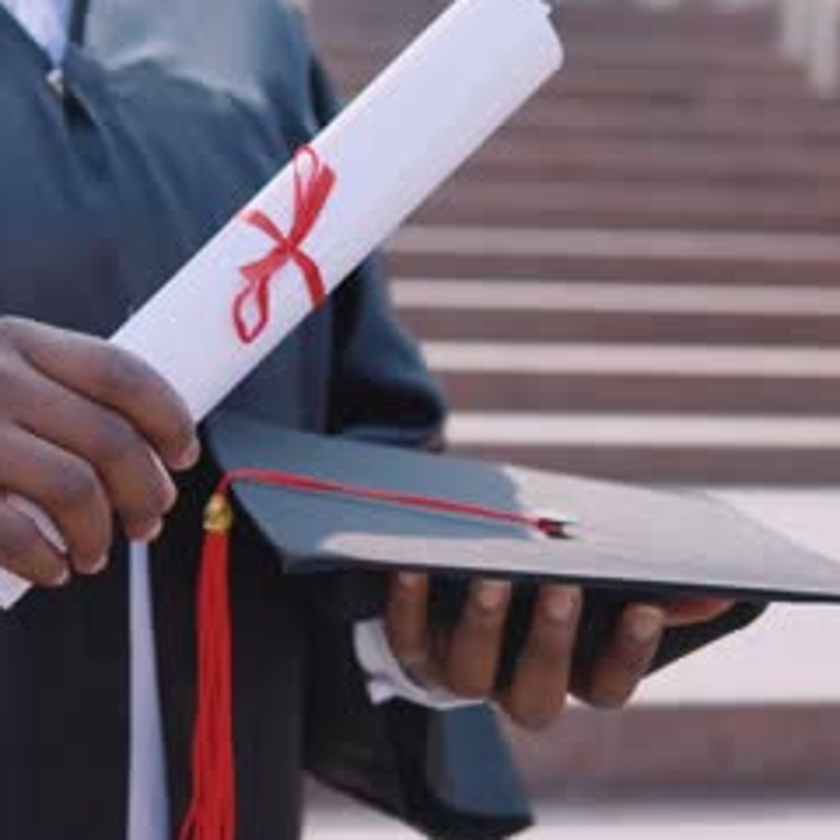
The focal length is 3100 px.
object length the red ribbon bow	7.3 centimeters
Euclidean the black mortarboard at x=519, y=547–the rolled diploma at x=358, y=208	14.1 centimeters
